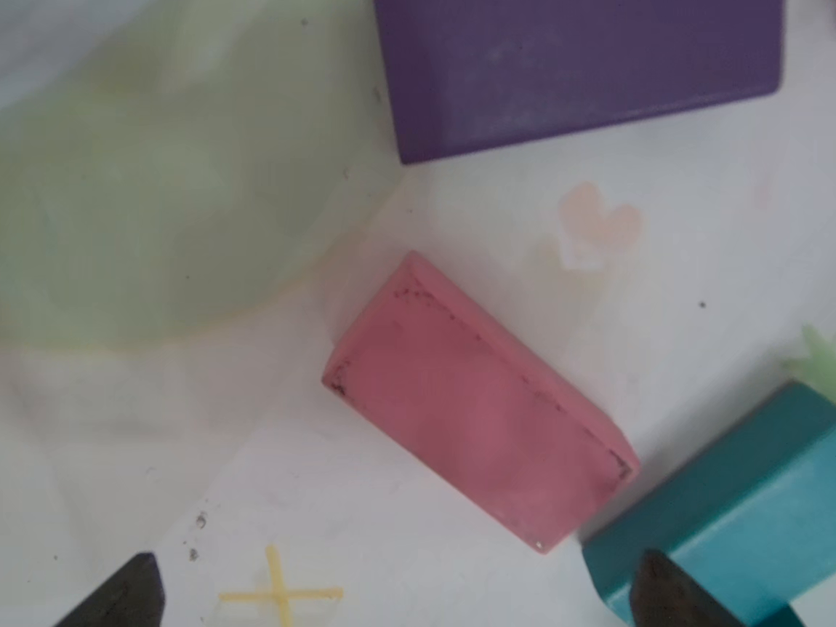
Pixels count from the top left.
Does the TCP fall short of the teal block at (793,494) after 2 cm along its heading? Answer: no
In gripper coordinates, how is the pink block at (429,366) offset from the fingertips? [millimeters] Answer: right 5 mm, up 36 mm, forward 16 mm
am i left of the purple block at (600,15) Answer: yes
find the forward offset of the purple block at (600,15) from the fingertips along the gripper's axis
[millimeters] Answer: approx. 25 mm
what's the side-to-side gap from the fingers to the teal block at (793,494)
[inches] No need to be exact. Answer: right 3 in
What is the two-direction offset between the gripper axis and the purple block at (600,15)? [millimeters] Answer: right 31 mm, up 91 mm
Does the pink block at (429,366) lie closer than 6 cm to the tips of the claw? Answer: yes
